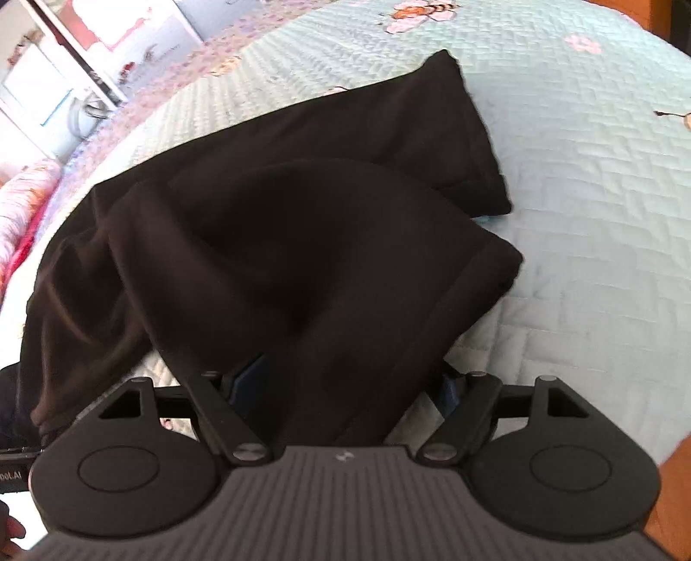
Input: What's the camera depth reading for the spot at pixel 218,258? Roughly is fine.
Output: Approximately 172 millimetres.
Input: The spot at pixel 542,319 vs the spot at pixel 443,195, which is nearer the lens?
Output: The spot at pixel 542,319.
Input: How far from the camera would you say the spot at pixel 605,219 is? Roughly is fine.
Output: Approximately 140 millimetres.
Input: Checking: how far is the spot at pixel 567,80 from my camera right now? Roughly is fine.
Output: Approximately 196 millimetres.
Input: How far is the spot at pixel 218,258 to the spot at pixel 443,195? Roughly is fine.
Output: Approximately 133 millimetres.
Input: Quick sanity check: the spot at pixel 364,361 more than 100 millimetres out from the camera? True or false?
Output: True.
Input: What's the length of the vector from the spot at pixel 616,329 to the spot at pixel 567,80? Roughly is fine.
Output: Approximately 232 millimetres.
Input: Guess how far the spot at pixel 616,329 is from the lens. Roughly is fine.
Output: Approximately 116 millimetres.
